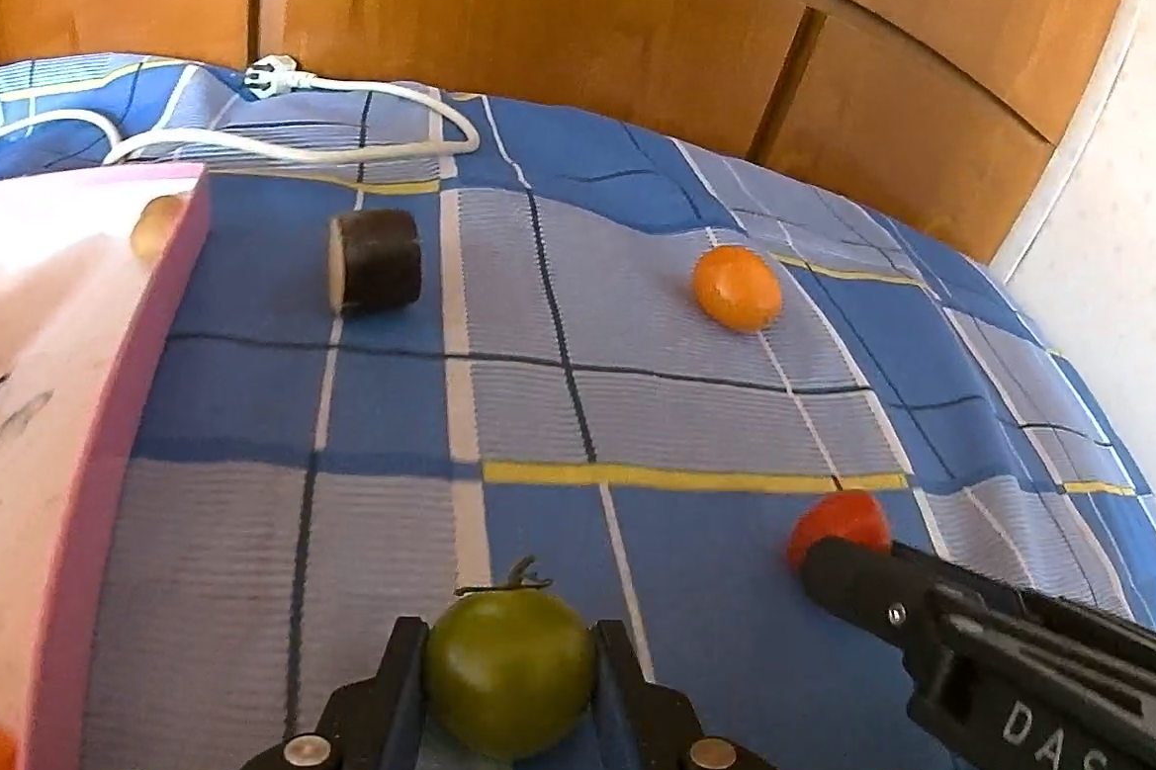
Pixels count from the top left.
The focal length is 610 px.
Would the red tomato near (839,524) have to move leftward in the image to sit directly above or below the green tomato near (508,684)?
=> yes
Would the left-right distance between the green tomato near (508,684) and the red tomato near (839,524) start shrinking if the green tomato near (508,684) rolled toward the right of the picture?
=> yes
If this picture were rotated 90 degrees counterclockwise, which of the green tomato near (508,684) or the orange near (739,289) would be further left?
=> the orange
Suppose a half-photo thumbnail must exclude the dark cut cylinder near (373,259). Which half, left or right, should it show?
=> right
In a depth visualization where nearer surfaces are drawn brighter, which would appear brighter, the orange near (739,289) or the green tomato near (508,684)?
=> the green tomato
Assuming x increases rightward, does the dark cut cylinder near (373,259) have a smaller x-coordinate than the image's centre pixel?
=> yes
